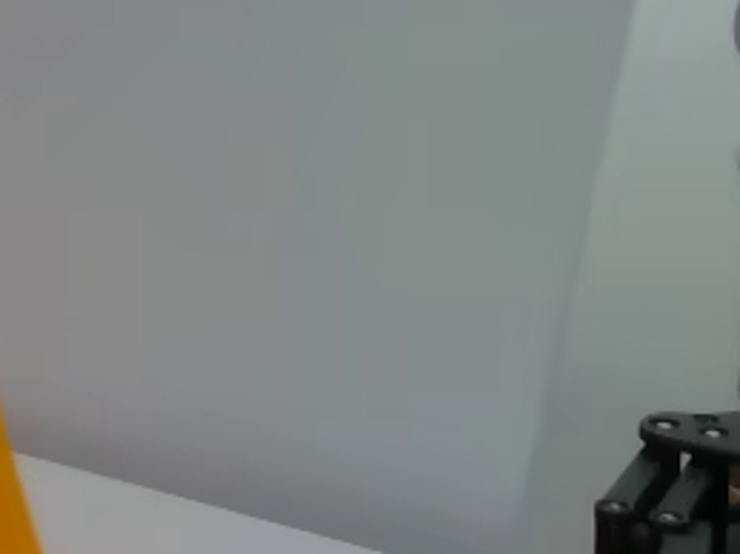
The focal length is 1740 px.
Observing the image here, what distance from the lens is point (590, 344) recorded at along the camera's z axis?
254.5 cm

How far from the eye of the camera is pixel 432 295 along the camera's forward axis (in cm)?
85.6

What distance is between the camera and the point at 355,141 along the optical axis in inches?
33.57

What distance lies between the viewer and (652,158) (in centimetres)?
246.9

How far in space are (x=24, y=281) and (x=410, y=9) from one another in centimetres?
23.8

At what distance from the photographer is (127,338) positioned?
0.879 meters

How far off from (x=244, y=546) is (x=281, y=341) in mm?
122

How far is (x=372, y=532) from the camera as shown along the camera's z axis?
0.872m

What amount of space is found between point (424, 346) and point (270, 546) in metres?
0.130

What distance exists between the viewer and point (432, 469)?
865 mm

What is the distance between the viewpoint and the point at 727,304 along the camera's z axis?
8.236ft

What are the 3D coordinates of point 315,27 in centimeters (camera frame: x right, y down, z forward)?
(-2.7, -12.3, 84.9)

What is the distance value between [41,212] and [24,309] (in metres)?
0.050

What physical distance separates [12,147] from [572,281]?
11.33 inches

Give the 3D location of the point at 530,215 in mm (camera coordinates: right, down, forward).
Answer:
(78, -30, 845)

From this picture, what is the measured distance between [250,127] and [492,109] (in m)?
0.121

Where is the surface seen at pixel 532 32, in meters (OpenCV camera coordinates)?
(0.079, -0.118, 0.836)

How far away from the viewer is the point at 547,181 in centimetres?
84.2
